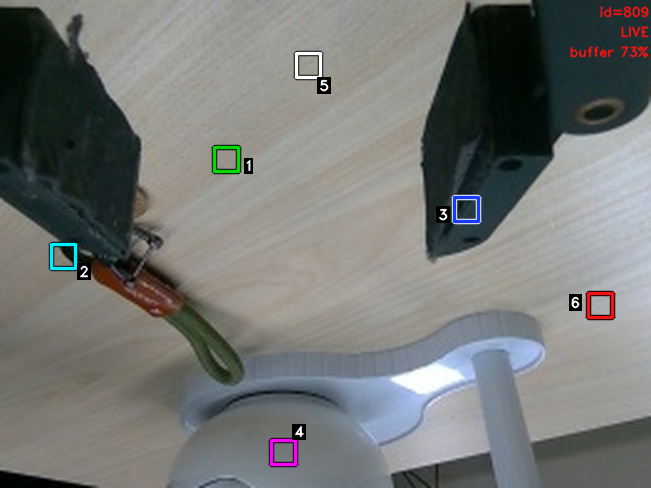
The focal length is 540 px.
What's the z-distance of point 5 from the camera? approx. 155 millimetres
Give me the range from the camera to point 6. approx. 269 millimetres
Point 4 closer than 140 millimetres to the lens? no
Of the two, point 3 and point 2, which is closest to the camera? point 3
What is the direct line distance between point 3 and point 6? approx. 224 millimetres
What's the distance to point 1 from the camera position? approx. 184 millimetres
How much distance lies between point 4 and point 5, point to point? approx. 199 millimetres
